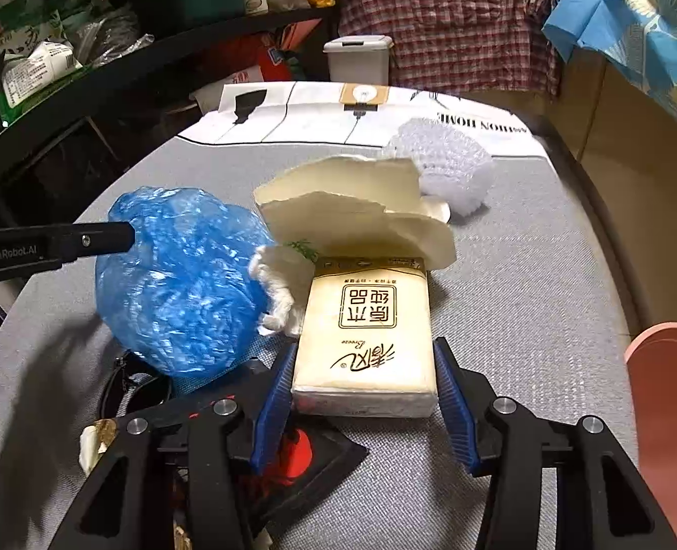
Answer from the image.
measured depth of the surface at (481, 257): 17.4 cm
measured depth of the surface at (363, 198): 11.9 cm
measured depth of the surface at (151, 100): 47.8 cm
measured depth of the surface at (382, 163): 11.3 cm
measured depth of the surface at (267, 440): 7.3 cm
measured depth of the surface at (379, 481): 10.5 cm
